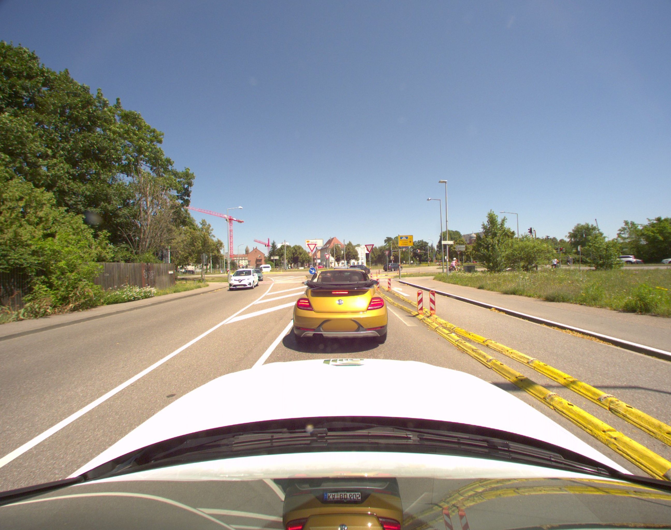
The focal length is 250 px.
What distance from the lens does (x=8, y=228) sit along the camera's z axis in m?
10.2

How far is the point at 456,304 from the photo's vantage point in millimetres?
9330

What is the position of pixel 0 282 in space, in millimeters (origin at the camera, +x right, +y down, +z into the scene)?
(-11293, 623, 8354)

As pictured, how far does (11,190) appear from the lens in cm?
1055

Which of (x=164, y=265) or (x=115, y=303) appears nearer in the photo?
(x=115, y=303)

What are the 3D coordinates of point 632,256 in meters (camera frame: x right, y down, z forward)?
(46.32, -1.07, 39.74)

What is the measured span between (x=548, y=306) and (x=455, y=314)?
3.08m

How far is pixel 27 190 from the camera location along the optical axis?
11159mm

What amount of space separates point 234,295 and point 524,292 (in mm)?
14537

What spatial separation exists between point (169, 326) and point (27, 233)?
28.1 feet

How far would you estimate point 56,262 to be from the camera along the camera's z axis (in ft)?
33.3

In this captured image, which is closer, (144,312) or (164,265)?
(144,312)

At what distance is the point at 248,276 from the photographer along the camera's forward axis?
19327 mm

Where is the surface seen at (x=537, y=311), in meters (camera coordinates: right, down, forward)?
(5.54, 1.34, 7.04)

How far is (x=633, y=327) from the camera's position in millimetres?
5154

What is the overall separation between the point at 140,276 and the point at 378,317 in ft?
53.8

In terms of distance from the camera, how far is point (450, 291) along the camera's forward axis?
12.5 meters

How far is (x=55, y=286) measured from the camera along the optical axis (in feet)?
32.9

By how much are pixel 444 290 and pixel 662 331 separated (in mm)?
8358

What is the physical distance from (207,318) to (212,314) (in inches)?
33.4

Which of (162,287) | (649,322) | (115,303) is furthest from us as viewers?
(162,287)

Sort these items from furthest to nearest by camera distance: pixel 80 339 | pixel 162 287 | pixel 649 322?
pixel 162 287 → pixel 80 339 → pixel 649 322

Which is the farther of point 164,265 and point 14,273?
point 164,265
